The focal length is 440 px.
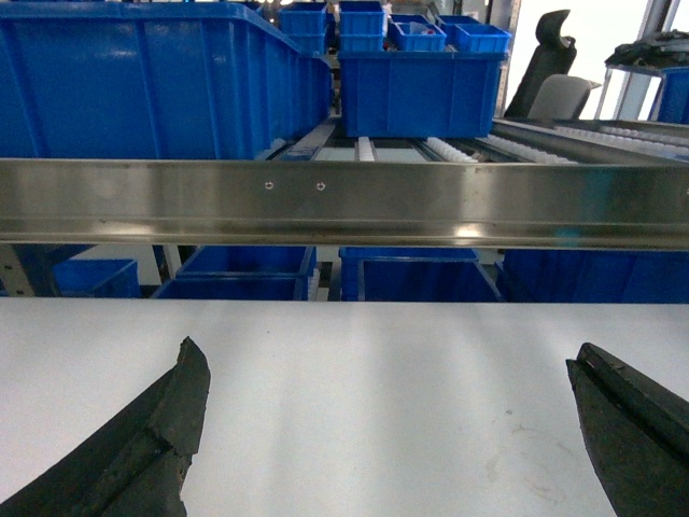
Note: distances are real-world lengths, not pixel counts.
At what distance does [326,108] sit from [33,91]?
0.655m

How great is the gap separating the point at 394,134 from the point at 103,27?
62.4 cm

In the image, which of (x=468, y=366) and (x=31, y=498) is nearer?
(x=31, y=498)

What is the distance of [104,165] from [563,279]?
2.662 ft

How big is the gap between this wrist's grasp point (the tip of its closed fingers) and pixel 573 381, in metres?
0.044

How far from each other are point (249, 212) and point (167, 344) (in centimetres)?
17.7

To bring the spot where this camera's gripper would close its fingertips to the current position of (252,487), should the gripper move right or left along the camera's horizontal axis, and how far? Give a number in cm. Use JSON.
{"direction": "left", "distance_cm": 9.0}

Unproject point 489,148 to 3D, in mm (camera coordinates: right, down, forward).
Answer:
(274, -240, 877)

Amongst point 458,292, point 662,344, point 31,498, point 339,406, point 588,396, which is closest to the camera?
point 31,498

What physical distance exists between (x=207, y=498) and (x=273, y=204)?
0.296 m

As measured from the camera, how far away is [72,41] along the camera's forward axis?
43.4 cm

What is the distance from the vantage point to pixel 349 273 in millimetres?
1236

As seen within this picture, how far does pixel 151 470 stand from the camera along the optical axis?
0.080 m

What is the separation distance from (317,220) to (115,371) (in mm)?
271

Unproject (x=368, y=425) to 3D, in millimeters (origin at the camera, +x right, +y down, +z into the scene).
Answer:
(14, 148, 400)

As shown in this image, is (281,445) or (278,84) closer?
(281,445)

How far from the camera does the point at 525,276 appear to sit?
1022 millimetres

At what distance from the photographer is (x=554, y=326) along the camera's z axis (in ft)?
1.756

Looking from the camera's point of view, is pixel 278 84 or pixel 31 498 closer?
pixel 31 498

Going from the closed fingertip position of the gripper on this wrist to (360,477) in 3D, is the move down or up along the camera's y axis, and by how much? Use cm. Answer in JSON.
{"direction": "down", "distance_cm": 15.1}

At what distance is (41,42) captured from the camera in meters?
0.435

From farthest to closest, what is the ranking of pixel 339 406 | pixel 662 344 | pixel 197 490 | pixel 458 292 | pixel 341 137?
pixel 458 292, pixel 341 137, pixel 662 344, pixel 339 406, pixel 197 490

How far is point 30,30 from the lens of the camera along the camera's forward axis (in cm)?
43.0

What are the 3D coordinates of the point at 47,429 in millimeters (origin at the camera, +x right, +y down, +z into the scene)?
(-281, 150, 395)

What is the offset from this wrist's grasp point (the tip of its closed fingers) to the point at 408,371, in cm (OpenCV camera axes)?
(5.0, 8.9, 36.3)

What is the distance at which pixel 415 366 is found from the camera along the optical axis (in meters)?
0.469

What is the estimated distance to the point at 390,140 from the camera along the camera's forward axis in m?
0.955
